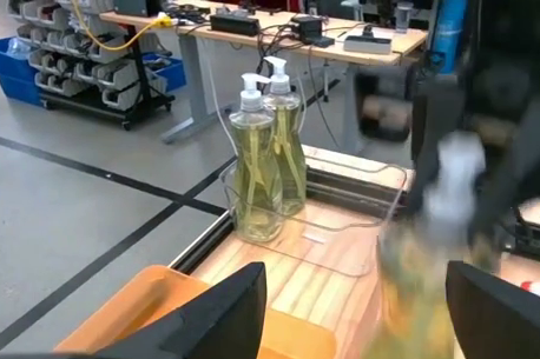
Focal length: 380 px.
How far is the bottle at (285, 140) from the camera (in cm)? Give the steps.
True size ≈ 24.7 cm
Edges: (280, 58), (290, 214)
Apparent size = √((290 − 280)² + (214 − 58)²) = 156 px
Depth = focal length × true size / apparent size = 380 × 24.7 / 156 = 60.2 cm
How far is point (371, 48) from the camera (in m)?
1.73
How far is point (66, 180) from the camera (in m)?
2.21
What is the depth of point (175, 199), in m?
2.11
